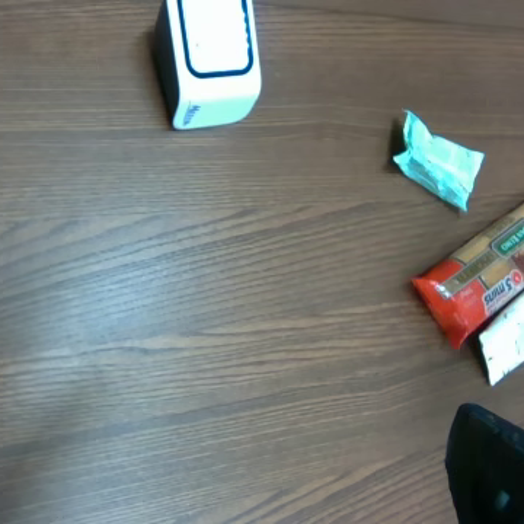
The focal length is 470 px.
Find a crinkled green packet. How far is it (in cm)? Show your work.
Position in the image: (437, 162)
Endpoints: (422, 185), (447, 141)
Size in pixels = √((447 - 422)² + (185 - 141)²) = 51 px
Physical size ≈ 6.2 cm
Depth = focal length · physical size / size in pixels = 470 · 6.2 / 51 = 57.1 cm
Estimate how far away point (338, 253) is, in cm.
53.0
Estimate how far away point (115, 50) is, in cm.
49.8
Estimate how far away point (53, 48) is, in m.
0.478
